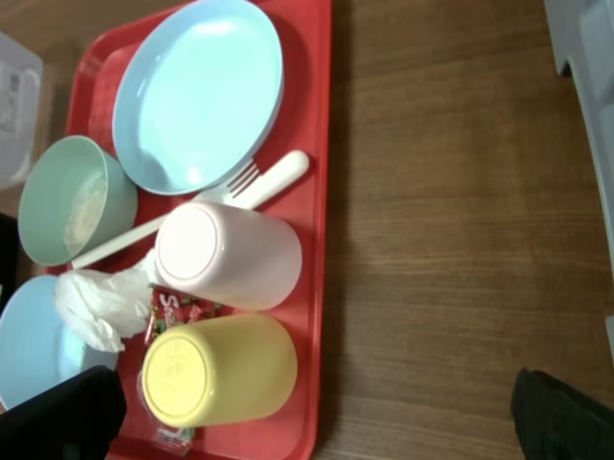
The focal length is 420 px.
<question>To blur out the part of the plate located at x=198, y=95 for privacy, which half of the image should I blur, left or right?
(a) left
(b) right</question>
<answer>(a)</answer>
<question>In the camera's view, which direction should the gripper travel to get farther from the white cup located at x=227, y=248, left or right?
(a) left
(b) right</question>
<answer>(b)</answer>
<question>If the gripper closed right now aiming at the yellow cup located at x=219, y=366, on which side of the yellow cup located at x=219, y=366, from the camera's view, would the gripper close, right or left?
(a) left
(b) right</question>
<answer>(b)</answer>
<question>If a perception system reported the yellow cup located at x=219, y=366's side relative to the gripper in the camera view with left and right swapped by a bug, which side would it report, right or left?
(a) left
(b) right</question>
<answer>(b)</answer>
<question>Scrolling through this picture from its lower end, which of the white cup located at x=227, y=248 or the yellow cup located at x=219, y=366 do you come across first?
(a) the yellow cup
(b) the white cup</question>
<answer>(a)</answer>
